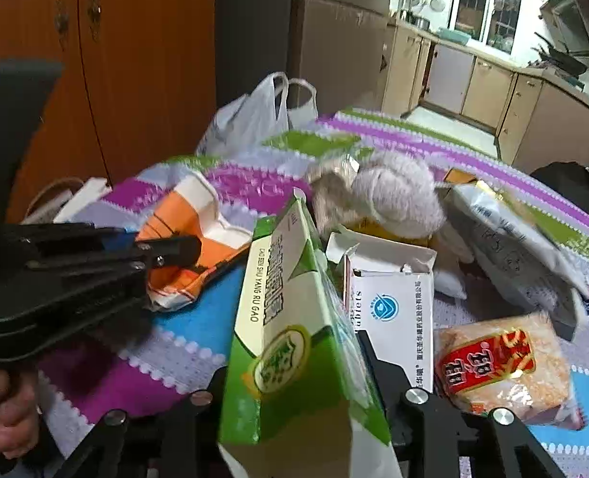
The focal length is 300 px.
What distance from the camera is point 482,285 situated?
0.540 feet

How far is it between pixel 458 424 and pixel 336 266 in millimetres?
95

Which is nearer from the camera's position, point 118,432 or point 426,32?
point 118,432

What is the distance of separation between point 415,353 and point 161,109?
2.856 ft

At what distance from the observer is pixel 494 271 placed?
5.52 inches

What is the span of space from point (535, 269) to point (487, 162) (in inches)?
12.38

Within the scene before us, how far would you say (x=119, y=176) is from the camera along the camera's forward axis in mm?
711

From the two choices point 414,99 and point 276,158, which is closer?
point 276,158

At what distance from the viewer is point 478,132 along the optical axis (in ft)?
7.54

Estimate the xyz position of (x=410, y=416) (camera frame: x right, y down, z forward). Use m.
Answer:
(0.032, 0.049, 0.067)

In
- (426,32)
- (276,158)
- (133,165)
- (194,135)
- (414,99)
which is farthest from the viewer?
(414,99)

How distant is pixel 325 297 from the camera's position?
0.09 metres

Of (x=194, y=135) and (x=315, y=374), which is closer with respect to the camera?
(x=315, y=374)

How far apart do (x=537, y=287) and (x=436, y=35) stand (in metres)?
3.25

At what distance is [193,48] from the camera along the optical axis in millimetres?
702

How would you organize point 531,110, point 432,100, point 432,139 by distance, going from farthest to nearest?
point 432,100 → point 531,110 → point 432,139

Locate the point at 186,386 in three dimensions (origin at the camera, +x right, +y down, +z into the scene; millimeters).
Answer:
(-54, 69, 123)

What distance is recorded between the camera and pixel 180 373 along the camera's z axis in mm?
128

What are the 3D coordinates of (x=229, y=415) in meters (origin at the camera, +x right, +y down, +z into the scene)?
(-0.019, 0.048, 0.069)

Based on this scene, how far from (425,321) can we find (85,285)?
0.14m

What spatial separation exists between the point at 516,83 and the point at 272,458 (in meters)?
2.78

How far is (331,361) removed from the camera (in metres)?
0.07

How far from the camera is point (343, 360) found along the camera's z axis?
0.220ft
